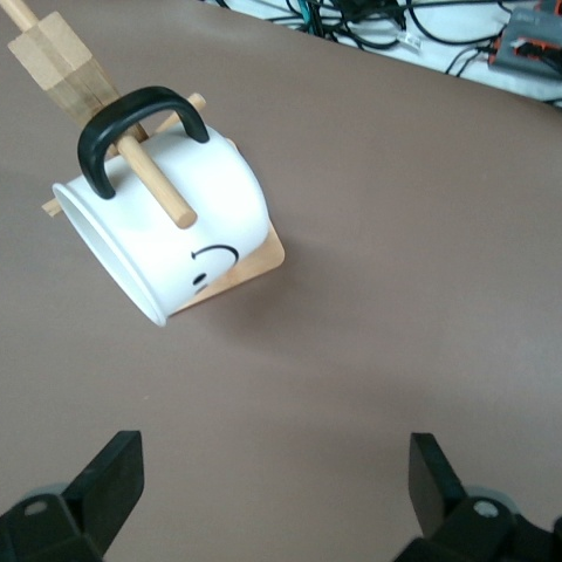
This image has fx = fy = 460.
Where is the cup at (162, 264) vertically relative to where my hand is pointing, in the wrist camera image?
6.8 cm up
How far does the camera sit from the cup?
22.4 cm
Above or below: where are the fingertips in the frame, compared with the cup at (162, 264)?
below
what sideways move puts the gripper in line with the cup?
6.0 cm left
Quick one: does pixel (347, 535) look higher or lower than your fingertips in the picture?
lower
